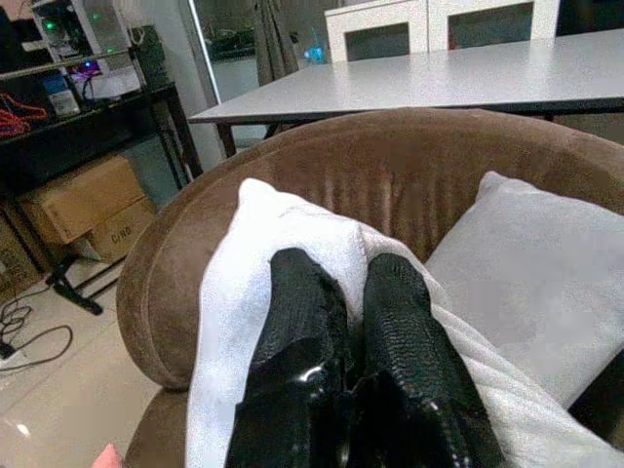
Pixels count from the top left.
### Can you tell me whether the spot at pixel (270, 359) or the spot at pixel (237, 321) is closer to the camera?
the spot at pixel (270, 359)

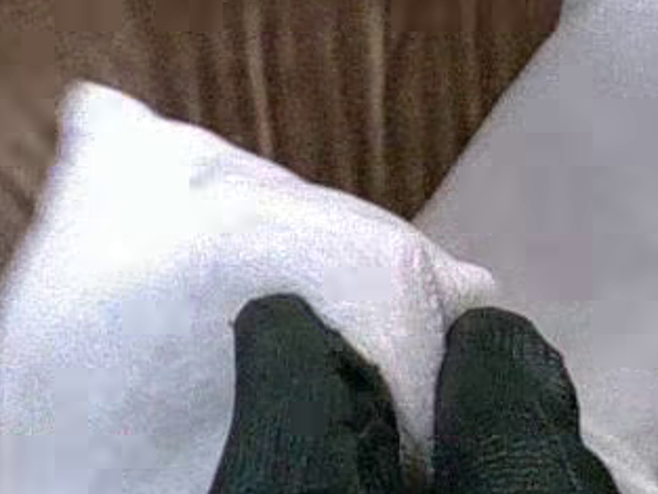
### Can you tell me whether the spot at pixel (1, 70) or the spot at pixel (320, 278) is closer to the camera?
the spot at pixel (320, 278)

